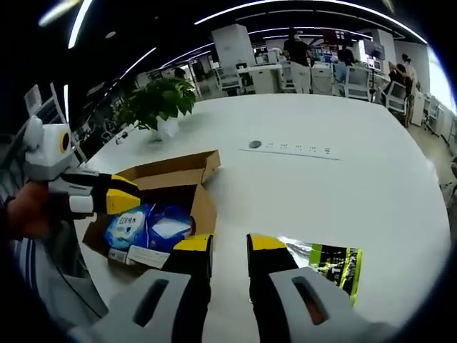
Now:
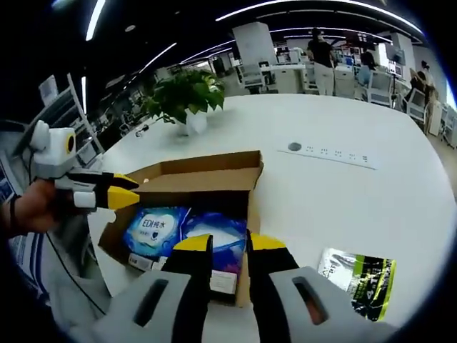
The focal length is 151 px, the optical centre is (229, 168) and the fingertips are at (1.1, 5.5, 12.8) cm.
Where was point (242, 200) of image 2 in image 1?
[193, 193]
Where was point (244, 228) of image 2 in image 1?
[189, 216]
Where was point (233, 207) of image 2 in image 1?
[186, 200]
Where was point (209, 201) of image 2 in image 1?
[169, 196]
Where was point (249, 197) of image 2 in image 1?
[196, 190]
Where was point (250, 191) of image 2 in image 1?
[197, 185]
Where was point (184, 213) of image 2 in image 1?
[150, 208]
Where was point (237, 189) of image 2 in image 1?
[189, 184]
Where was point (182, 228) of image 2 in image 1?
[148, 221]
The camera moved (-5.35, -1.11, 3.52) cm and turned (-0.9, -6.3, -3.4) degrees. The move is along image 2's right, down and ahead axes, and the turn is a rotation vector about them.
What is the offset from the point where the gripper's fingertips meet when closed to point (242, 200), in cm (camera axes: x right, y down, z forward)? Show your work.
Match in image 1: (193, 193)
Lens distortion: small
Without the rotation = (193, 193) rotated by (0.9, 6.3, 3.4) degrees = (209, 188)
Parallax in x = 209 - 242 = -33 px
Pixels from centre = 209 - 229 = -20 px
Depth = (focal length × move right - pixels from centre × move ahead) / parallax = (151 × (-5.35) - (-20) × 3.52) / (-33) = (-807.85 - (-70.4)) / (-33) = -737.45 / (-33) = 22.3 cm
Right of the camera = (x - centre x) × depth / focal length = (242 - 229) × 22.3 / 151 = 1.9 cm
Down from the camera = (y - centre y) × depth / focal length = (200 - 168) × 22.3 / 151 = 4.7 cm
Offset = (right, down, depth) - fingertips = (1.9, 4.7, 22.3) - (1.1, 5.5, 12.8) = (0.8, -0.8, 9.5) cm
Is that point where the fingertips would close? no
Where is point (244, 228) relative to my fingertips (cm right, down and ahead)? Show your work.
Match in image 1: (189, 216)
Lens distortion: too large to triangulate
Estimated depth ≈ 19.5 cm
Right of the camera ≈ 2.1 cm
Down from the camera ≈ 8.2 cm
Offset = (right, down, depth) - fingertips = (2.1, 8.2, 19.5) - (1.1, 5.5, 12.8) = (1.0, 2.7, 6.7) cm
Is that point where the fingertips would close? no
